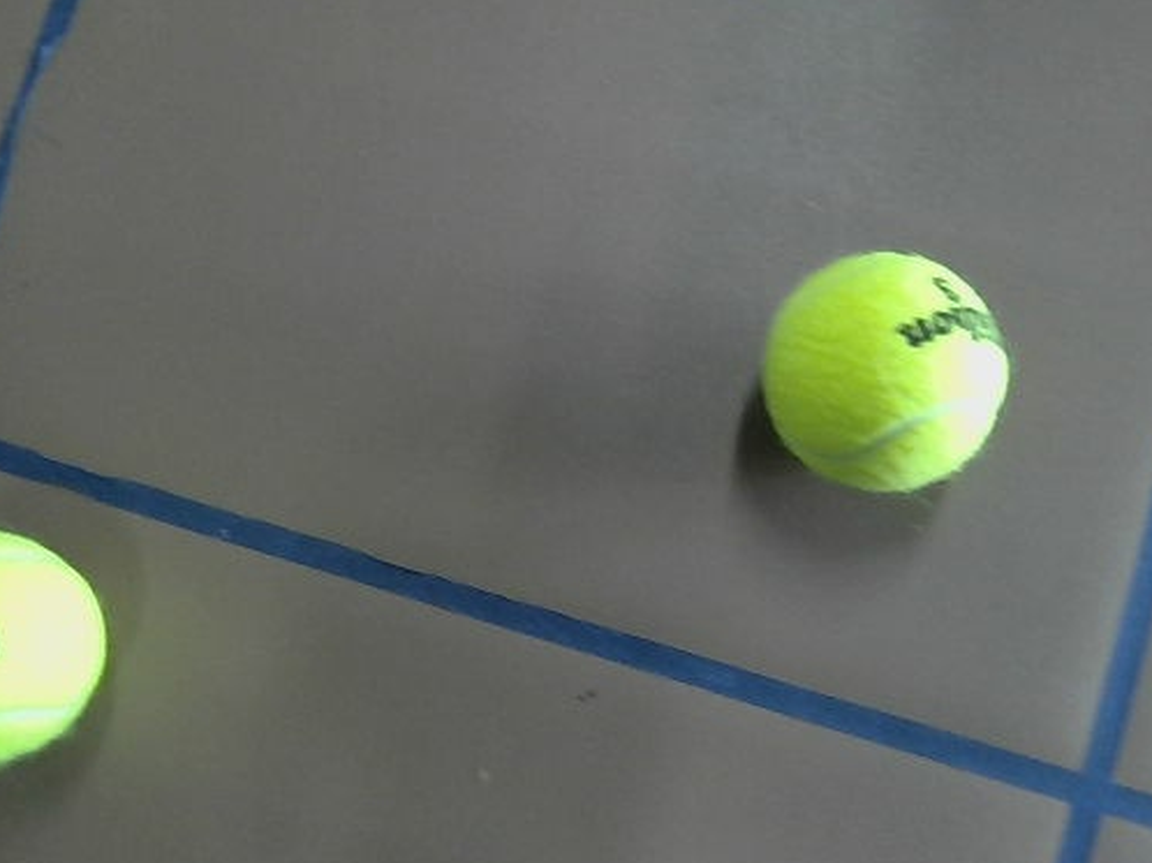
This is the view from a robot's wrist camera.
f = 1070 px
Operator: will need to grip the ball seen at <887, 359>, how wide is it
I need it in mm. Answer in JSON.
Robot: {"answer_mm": 66}
